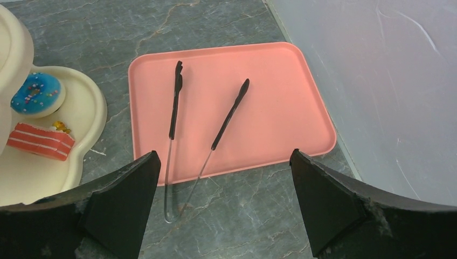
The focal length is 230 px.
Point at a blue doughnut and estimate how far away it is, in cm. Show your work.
Location: (35, 97)
Edges: (24, 114), (51, 75)
Apparent span = √((51 - 24)² + (114 - 75)²) = 47 px
Real span ≈ 6.4 cm
Distance from the camera = focal length × real span / apparent span = 230 × 6.4 / 47 = 31.3 cm
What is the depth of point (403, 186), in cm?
33.2
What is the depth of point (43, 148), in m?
0.293
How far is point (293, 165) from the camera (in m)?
0.145
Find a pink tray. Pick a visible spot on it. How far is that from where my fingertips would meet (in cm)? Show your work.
Where the fingertips would meet: pixel (224, 156), depth ≈ 15.0 cm
Pink tray: pixel (279, 122), depth ≈ 37.6 cm
Forward = object depth - fingertip depth = 37.6 - 15.0 = 22.6 cm
Right of the fingertips ≈ 8.6 cm
Down from the fingertips ≈ -2.9 cm
Straight-line distance = √(forward² + right² + down²) = √(22.6² + 8.6² + (-2.9)²) = 24.4 cm
